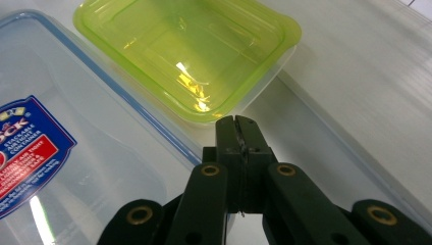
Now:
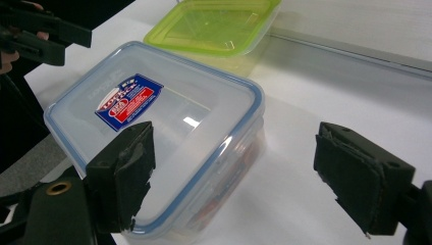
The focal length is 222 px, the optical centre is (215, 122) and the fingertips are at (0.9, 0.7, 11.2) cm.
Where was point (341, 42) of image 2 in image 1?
[348, 133]
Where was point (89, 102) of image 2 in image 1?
out of view
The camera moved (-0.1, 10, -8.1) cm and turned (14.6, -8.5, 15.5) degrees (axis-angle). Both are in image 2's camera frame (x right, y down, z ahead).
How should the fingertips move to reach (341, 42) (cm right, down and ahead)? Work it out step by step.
Same point in image 1: (348, 133)
Lens distortion: small
With the camera's turn undone = (348, 133) rotated by (-14.6, 8.5, -15.5) degrees = (408, 149)
Disparity in y = 149 − 42 = 107 px
Pixels from centre = 149 − 122 = 27 px
Depth = (focal length × move down − pixels from centre × move ahead) / disparity = (222 × 10 − 27 × (-8.1)) / 107 = (2220 − (-218.7)) / 107 = 2438.7 / 107 = 22.8 cm
Right of the camera ≈ 13.1 cm
Down from the camera ≈ -8.3 cm
Offset = (right, down, depth) − fingertips = (13.1, -8.3, 22.8) − (0.9, 0.7, 11.2) = (12.2, -9.0, 11.6) cm
Between the fingers? no
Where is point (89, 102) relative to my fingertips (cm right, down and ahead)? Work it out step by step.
Same point in image 1: out of view, so can't triangulate
Estimated depth ≈ 20.2 cm
Right of the camera = (x − centre x) × depth / focal length = (89 − 215) × 20.2 / 222 = -11.5 cm
Down from the camera = (y − centre y) × depth / focal length = (102 − 122) × 20.2 / 222 = -1.8 cm
Offset = (right, down, depth) − fingertips = (-11.5, -1.8, 20.2) − (0.9, 0.7, 11.2) = (-12.4, -2.5, 9.0) cm
Between the fingers? no
